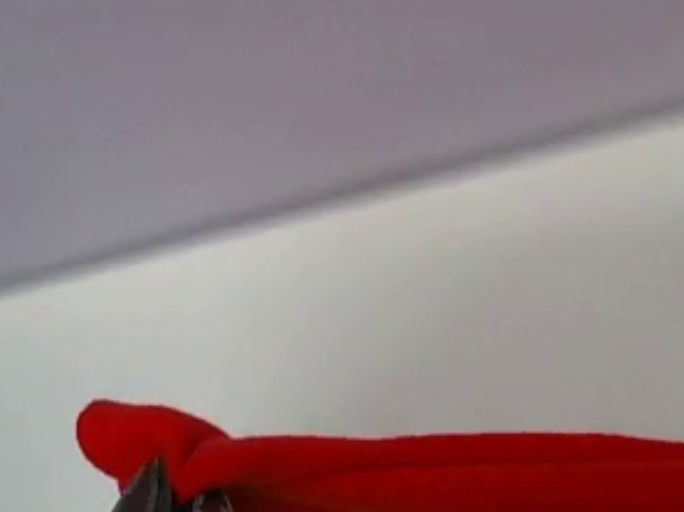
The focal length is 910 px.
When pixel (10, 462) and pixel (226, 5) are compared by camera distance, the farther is pixel (10, 462).
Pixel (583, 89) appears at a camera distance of 529 mm.
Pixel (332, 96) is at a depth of 464 mm.
